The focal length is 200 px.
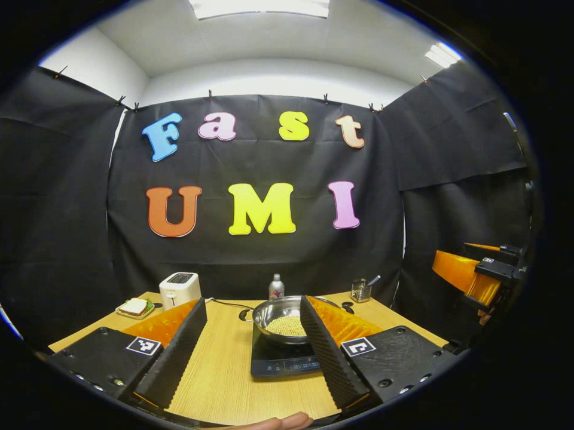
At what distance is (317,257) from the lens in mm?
977

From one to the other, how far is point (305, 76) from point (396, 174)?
3.461 feet

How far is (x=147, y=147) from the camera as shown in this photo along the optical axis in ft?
2.617

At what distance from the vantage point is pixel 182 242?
0.831 metres

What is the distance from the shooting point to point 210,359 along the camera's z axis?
0.313 metres

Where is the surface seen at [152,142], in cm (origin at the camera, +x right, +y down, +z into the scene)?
(-73.0, -47.5, 80.3)

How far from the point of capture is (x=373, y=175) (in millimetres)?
1078

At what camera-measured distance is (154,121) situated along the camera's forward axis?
807 millimetres

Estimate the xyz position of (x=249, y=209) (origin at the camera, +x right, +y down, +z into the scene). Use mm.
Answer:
(-180, -28, 911)

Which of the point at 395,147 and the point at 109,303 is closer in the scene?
the point at 109,303

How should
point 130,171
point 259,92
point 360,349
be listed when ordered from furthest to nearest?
1. point 259,92
2. point 130,171
3. point 360,349

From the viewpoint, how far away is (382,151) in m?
1.093

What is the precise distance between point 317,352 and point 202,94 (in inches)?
57.88

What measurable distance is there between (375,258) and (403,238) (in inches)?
9.30

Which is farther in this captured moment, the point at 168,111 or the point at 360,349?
the point at 168,111

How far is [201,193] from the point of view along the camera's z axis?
34.01 inches

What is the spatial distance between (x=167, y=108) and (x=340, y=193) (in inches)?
46.73
